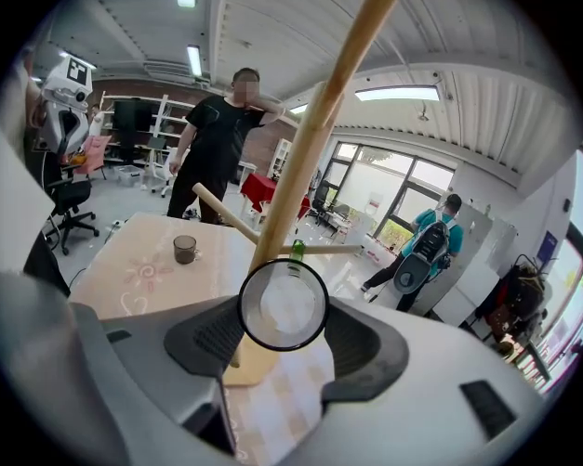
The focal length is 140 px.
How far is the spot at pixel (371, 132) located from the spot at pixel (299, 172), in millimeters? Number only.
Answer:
4197
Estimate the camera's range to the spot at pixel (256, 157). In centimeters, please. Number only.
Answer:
416.3
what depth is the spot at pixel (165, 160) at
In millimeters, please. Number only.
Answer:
1924
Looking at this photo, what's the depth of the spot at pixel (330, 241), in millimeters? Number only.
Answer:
2980
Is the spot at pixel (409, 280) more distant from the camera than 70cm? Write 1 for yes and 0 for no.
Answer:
1
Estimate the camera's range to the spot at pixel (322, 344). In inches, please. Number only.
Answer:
9.9
